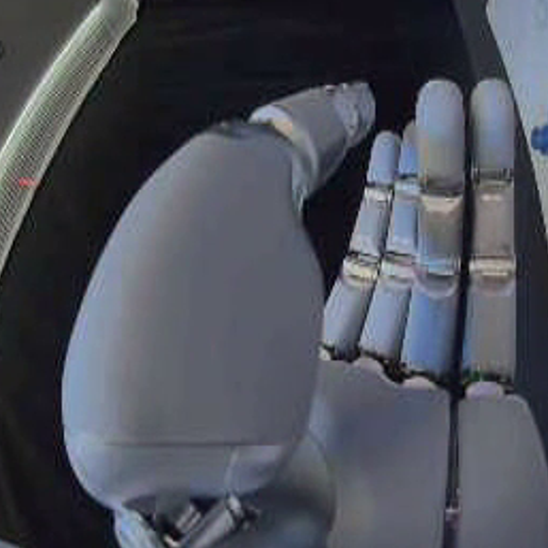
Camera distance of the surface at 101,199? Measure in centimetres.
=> It's about 90.1cm away.
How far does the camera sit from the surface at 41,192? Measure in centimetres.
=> I'd say 105.4cm.
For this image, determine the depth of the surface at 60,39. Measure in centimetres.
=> Roughly 98.3cm from the viewpoint.
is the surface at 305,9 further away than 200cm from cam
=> no
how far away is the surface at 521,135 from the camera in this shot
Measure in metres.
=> Estimated at 0.223m.
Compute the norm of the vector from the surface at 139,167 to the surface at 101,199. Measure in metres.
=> Close to 0.180m.
